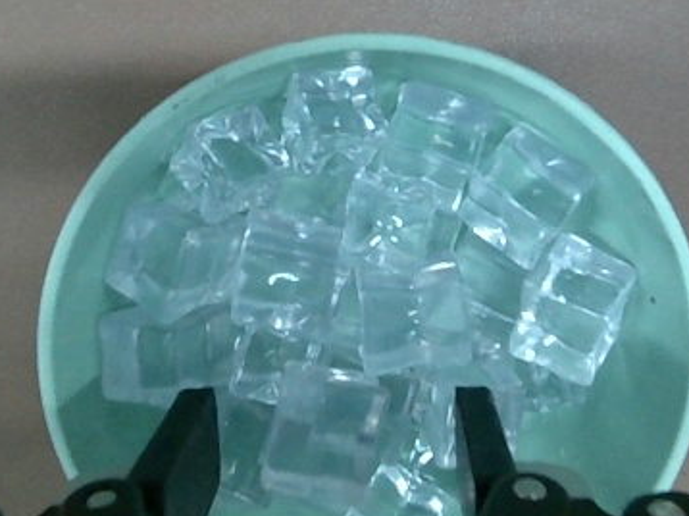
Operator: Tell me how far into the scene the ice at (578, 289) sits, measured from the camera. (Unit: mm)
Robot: 166 millimeters
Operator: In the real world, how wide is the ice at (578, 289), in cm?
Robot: 2.3 centimeters
